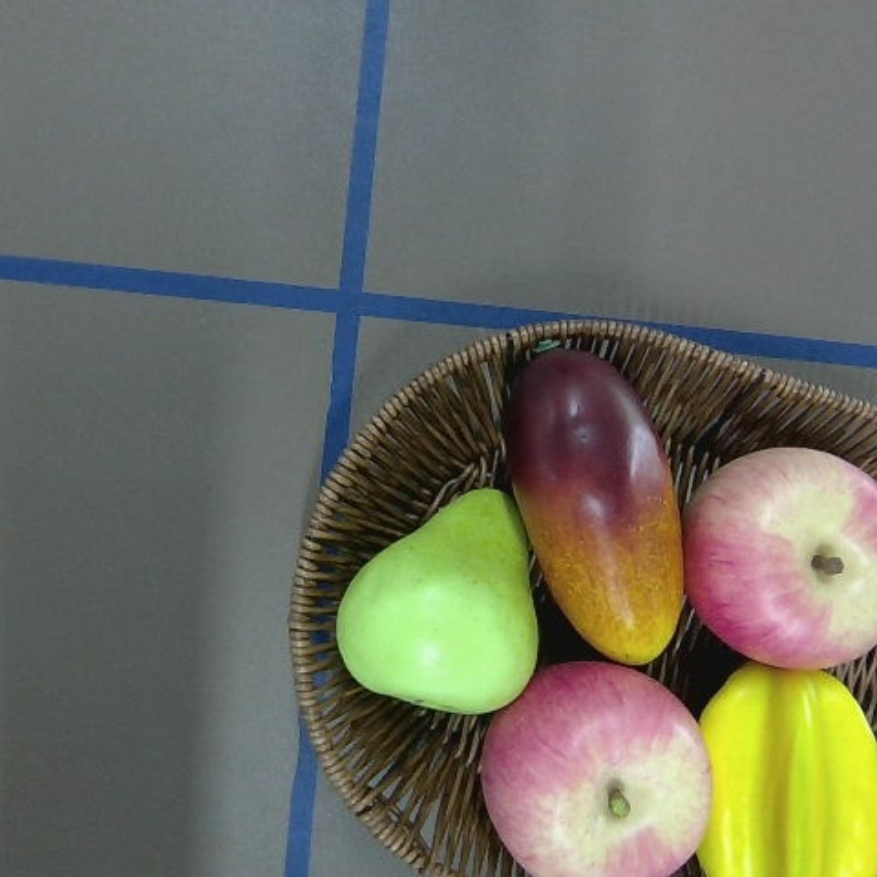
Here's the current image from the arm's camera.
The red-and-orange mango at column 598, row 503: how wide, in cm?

About 5.6 cm, judging by the image.

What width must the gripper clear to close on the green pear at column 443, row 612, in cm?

Probably around 7.1 cm.

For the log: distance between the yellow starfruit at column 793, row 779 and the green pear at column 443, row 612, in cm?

It's about 14.6 cm.

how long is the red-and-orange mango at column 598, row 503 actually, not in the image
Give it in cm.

Best guess, 12.2 cm.

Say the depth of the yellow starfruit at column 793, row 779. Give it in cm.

Looks like 31.2 cm.

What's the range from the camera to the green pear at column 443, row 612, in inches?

Estimated at 11.7 in.

